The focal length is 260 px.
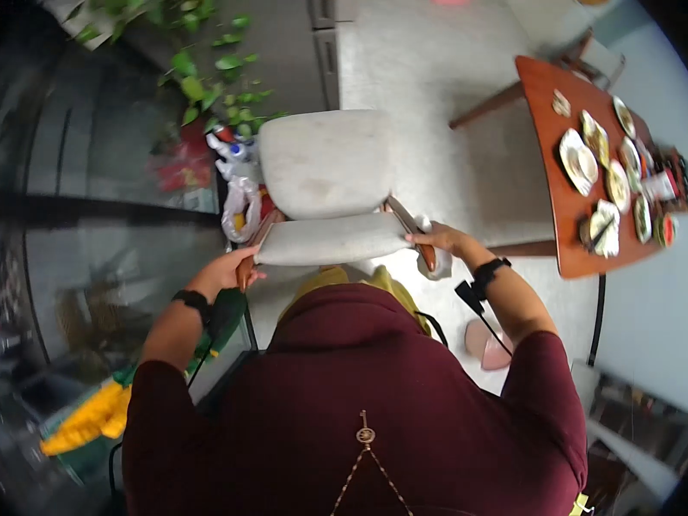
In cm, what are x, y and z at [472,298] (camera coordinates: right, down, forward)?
(23.4, 7.2, 43.6)

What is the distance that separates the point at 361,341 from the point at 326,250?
283 mm

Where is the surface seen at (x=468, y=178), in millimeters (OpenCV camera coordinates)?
(686, -443, 1299)

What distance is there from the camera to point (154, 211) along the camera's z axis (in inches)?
34.98

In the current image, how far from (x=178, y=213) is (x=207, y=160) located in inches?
14.69

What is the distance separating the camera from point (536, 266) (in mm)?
1397

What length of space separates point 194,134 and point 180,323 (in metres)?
1.15

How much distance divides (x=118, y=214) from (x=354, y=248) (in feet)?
3.77

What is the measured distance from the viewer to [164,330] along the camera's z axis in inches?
11.84

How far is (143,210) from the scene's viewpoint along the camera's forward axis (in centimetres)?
87.0

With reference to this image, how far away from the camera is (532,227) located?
130.7 centimetres

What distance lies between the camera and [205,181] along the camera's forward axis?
4.001ft

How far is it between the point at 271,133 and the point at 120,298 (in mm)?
1295

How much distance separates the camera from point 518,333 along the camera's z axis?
0.33m

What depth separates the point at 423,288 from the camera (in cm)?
133.8

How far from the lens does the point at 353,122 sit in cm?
85.2

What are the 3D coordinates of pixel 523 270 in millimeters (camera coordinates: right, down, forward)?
(1173, 66, 1438)
